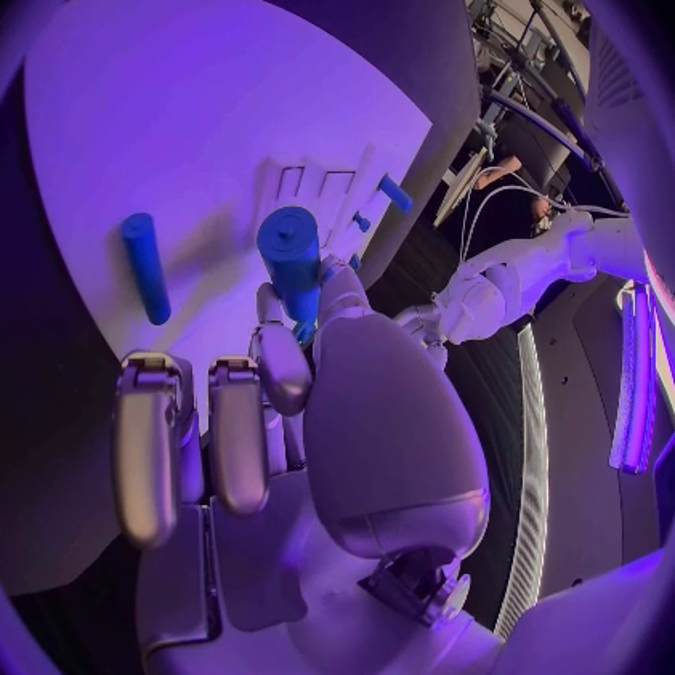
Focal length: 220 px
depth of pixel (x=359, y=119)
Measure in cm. In this image, the depth of pixel (x=359, y=119) is roughly 14.0 cm.
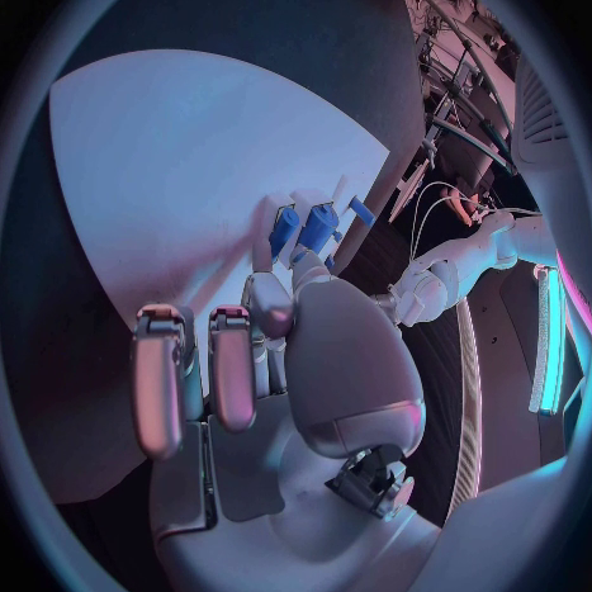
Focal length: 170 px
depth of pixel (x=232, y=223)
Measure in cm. In this image, the depth of pixel (x=232, y=223) is roughly 10.8 cm.
